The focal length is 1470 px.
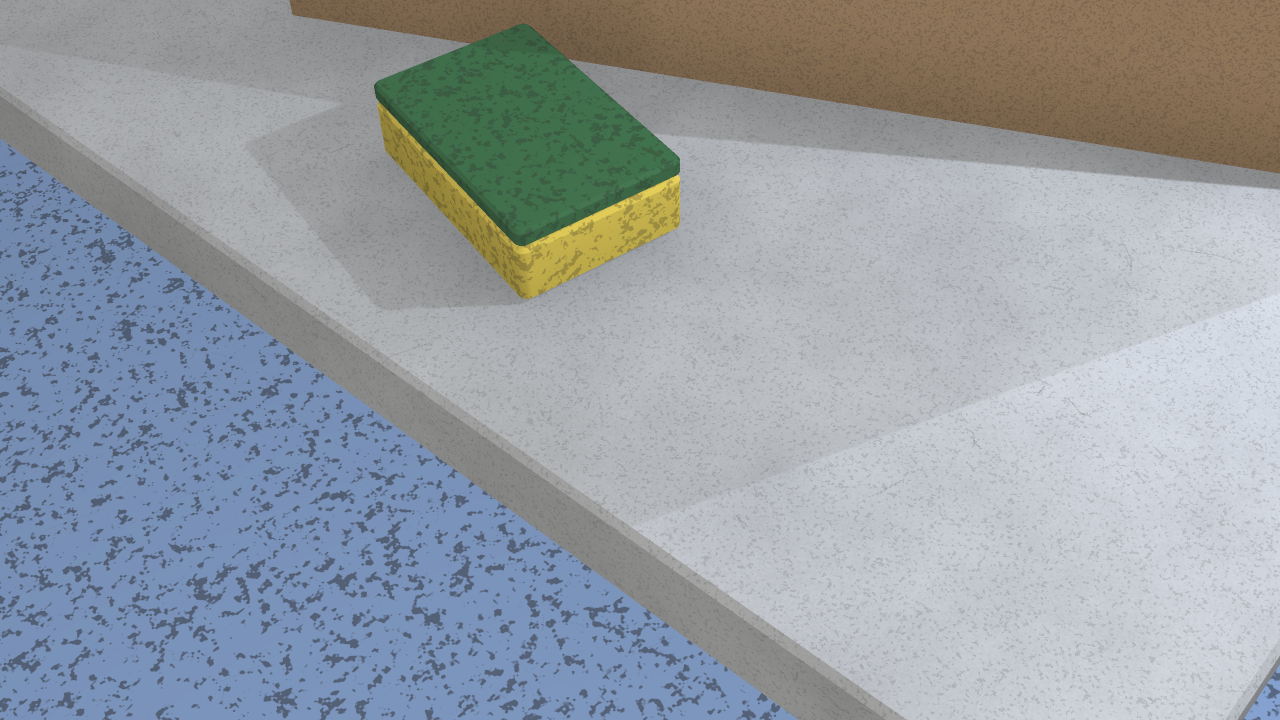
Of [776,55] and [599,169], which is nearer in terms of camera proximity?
[599,169]

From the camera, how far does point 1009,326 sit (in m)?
0.412

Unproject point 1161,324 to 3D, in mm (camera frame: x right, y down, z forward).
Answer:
(146, -10, 412)

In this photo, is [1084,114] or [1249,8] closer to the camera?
[1249,8]

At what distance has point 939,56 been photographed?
1.510ft

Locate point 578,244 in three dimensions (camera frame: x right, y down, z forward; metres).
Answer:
(-0.017, -0.033, 0.418)

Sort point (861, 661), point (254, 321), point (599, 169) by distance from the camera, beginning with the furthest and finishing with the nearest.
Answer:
point (254, 321), point (599, 169), point (861, 661)

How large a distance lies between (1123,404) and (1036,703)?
97 mm

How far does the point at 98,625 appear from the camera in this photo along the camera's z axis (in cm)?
121.2

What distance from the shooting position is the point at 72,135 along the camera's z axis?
478mm

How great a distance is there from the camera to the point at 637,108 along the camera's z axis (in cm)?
48.3

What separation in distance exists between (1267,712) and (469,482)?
0.679 metres

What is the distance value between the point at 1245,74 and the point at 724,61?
0.160 metres

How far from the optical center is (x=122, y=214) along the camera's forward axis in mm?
482

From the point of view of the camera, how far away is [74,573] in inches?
49.13

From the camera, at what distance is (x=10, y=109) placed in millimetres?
497

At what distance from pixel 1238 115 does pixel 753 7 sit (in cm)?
15.1

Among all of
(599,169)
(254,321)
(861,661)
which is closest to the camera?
(861,661)

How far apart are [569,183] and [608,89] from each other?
8.6cm

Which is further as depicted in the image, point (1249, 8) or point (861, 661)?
point (1249, 8)

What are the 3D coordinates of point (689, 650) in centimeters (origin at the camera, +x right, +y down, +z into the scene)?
(4.0, 23.4, 118.7)

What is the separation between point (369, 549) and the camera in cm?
126.0

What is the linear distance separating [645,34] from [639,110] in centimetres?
2.6
